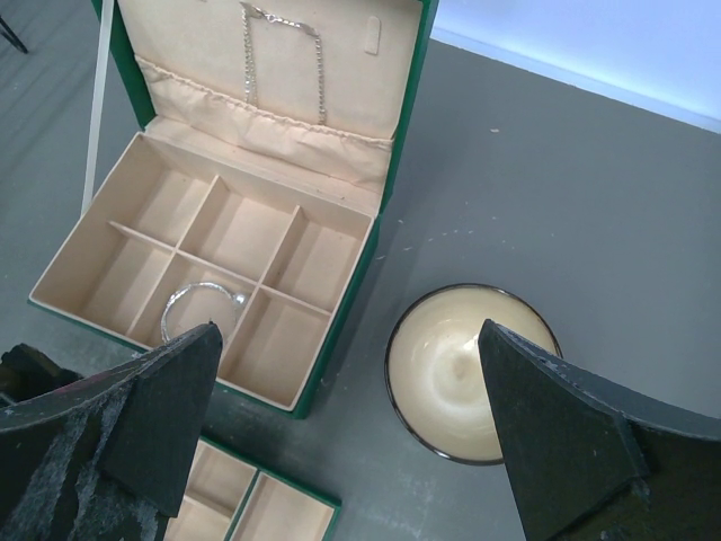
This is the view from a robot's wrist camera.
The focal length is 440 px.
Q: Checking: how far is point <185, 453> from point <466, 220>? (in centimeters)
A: 35.9 cm
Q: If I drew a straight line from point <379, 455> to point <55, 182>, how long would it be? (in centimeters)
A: 40.7 cm
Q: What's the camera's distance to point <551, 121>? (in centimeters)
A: 46.7 cm
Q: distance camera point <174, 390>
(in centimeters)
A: 11.2 cm
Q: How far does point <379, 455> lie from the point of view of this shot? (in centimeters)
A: 36.0 cm
